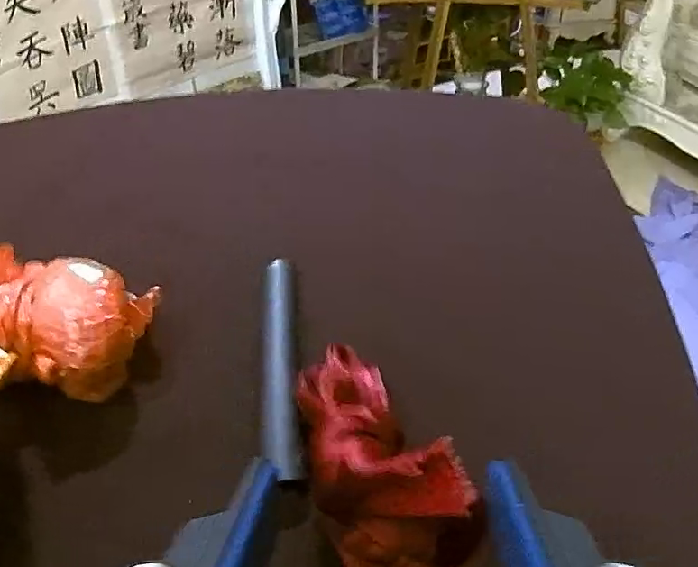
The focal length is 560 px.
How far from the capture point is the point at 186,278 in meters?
0.21

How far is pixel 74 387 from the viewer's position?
15.2 centimetres

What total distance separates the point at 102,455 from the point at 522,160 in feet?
0.75

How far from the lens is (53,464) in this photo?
0.482 feet

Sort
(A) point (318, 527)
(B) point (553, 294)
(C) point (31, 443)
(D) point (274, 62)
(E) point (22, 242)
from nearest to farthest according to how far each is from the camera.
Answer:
(A) point (318, 527) → (C) point (31, 443) → (B) point (553, 294) → (E) point (22, 242) → (D) point (274, 62)

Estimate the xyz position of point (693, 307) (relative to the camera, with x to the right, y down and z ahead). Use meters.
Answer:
(0.724, 0.038, 1.015)

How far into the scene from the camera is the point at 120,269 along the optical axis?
0.21 metres

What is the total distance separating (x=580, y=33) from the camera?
226.1 centimetres

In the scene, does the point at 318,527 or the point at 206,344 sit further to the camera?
the point at 206,344

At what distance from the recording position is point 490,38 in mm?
1307

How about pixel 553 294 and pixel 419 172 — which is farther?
pixel 419 172

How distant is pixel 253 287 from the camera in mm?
201

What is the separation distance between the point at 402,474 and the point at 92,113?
0.35 m

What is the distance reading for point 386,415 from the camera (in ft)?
0.44

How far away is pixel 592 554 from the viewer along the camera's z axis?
0.255 feet

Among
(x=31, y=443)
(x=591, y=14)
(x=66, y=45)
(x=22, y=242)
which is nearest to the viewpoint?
(x=31, y=443)

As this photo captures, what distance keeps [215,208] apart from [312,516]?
5.99 inches

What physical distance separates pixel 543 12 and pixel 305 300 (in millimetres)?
2340

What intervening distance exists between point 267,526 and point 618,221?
0.20 meters

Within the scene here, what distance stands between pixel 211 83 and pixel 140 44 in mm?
195

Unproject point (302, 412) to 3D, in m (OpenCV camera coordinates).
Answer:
(-0.012, 0.034, 0.143)

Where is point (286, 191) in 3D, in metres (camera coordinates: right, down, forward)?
(-0.028, -0.042, 0.249)

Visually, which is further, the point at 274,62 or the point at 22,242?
the point at 274,62
